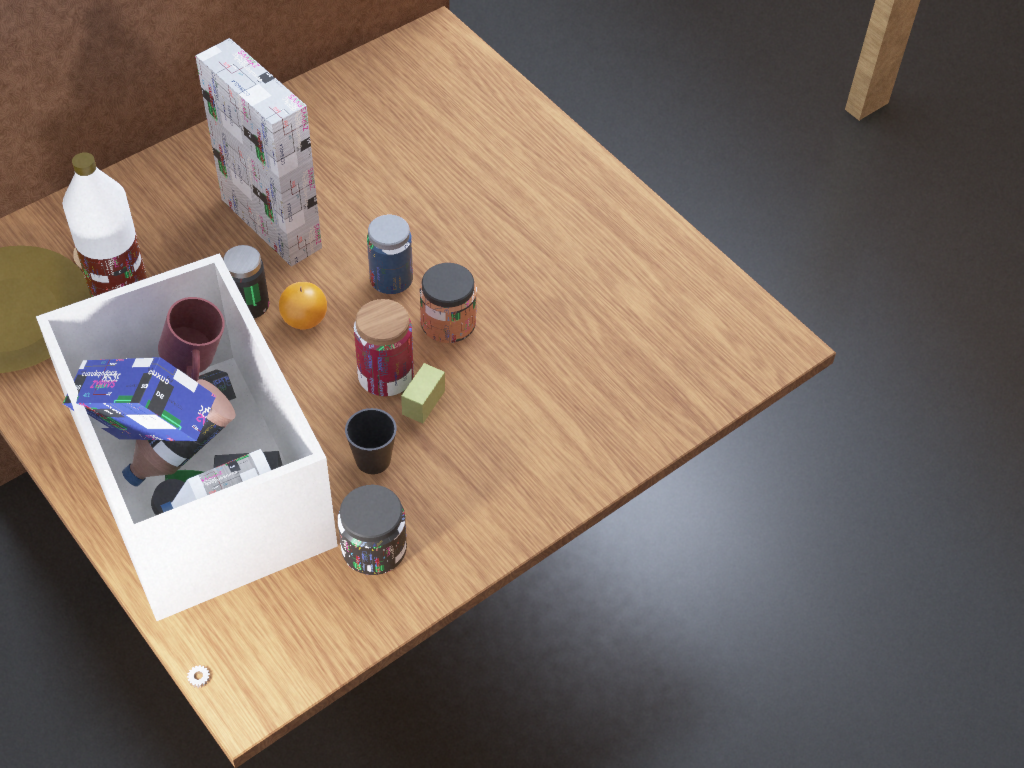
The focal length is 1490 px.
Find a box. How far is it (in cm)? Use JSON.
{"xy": [261, 150], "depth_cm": 218.9}
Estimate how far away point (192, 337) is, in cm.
205.9
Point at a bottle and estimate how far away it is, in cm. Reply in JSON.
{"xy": [102, 228], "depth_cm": 210.0}
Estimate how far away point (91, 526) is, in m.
2.06
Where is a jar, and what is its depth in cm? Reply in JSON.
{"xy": [448, 302], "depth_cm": 219.4}
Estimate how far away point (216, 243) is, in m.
2.38
